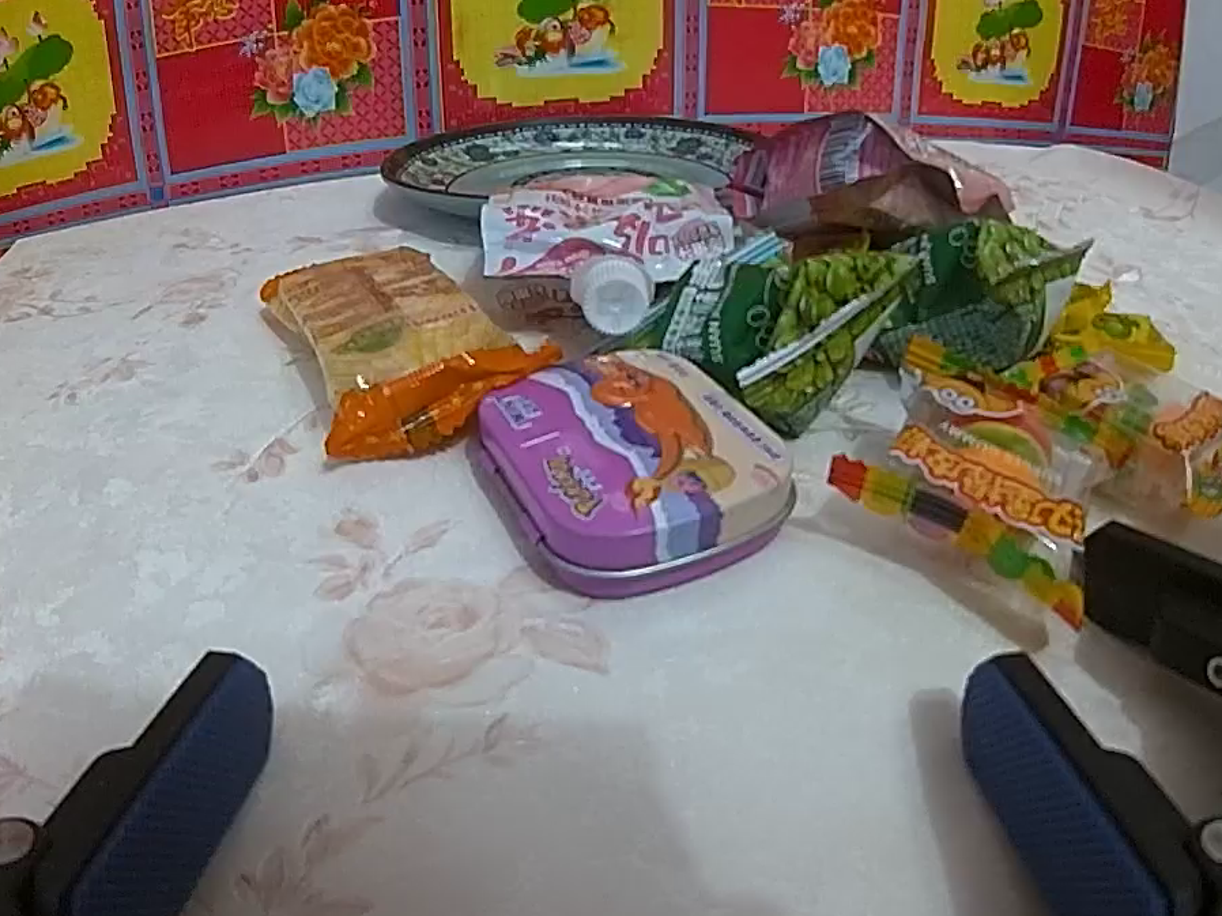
> Would the test x > width / 2 evaluate to true for the orange cracker pack?
no
> Going straight to the cap at (613, 296) from the orange cracker pack, does the wrist move toward the image's right or left side?
right
